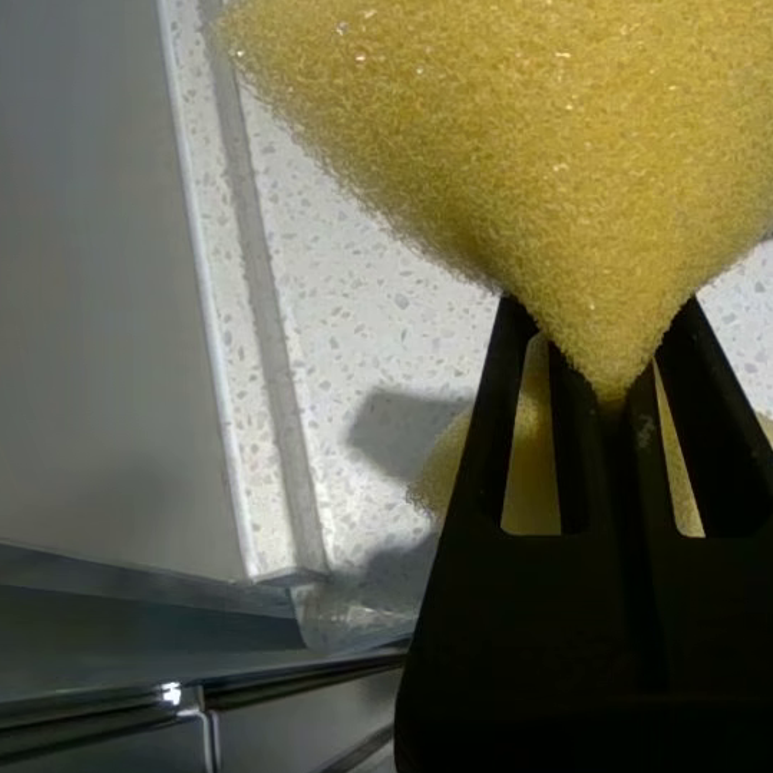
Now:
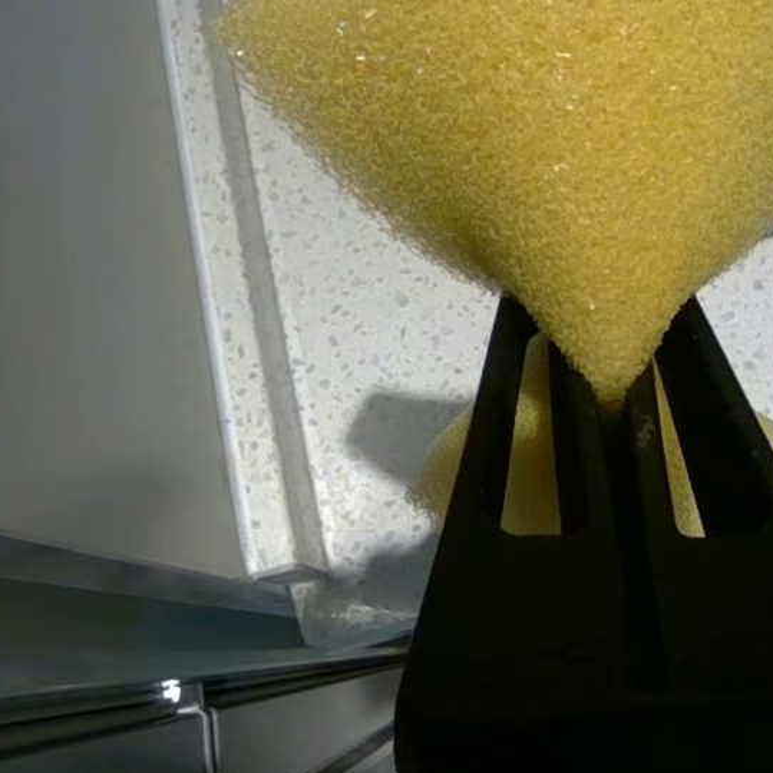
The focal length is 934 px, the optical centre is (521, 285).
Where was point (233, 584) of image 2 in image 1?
[233, 587]
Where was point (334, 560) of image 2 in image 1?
[335, 562]
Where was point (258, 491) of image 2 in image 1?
[259, 493]
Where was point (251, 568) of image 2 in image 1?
[251, 571]
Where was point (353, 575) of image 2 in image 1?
[353, 578]
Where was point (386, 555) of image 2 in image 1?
[386, 558]
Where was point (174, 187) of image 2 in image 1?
[174, 189]
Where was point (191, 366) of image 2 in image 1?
[191, 369]
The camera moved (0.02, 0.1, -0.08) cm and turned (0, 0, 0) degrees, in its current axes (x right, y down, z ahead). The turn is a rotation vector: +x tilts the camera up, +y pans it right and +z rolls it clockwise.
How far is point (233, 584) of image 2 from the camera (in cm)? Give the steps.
In image 1: (233, 587)
Lens distortion: small
With the camera's turn undone = (233, 587) rotated by (0, 0, 0) degrees = (233, 587)
Parallax in y = 587 - 584 = 3 px, too small to triangulate
Estimated depth: about 24.3 cm
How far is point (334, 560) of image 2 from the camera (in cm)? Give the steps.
In image 1: (335, 562)
Lens distortion: small
With the camera's turn undone = (335, 562) rotated by (0, 0, 0) degrees = (335, 562)
Parallax in y = 562 - 560 = 2 px, too small to triangulate
Estimated depth: about 30.4 cm
